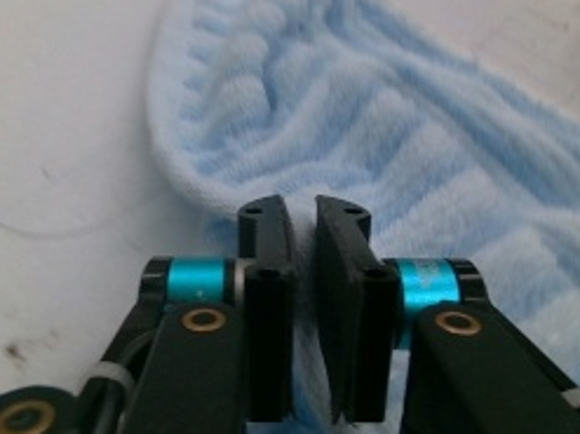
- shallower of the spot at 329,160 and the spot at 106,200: the spot at 106,200
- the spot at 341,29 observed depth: 22.2 centimeters
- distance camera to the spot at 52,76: 18.2 centimeters
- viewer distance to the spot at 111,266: 14.0 centimeters
